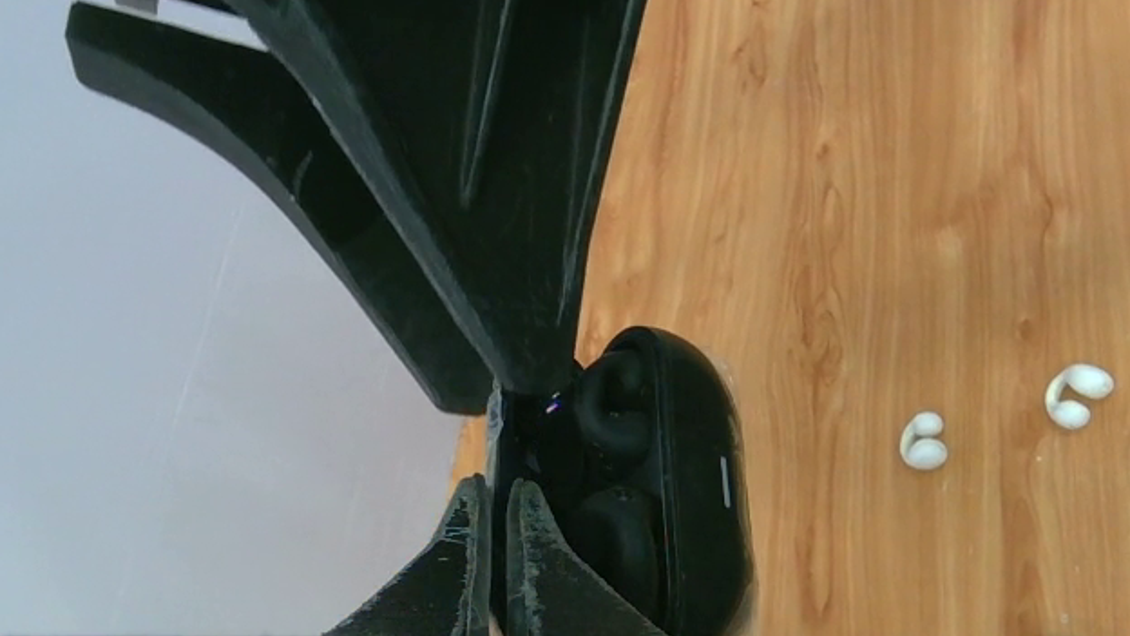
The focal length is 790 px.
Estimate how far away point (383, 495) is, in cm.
63.9
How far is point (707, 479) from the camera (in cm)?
14.0
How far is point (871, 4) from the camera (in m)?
0.502
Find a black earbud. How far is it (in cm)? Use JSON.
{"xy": [611, 388], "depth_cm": 15.1}
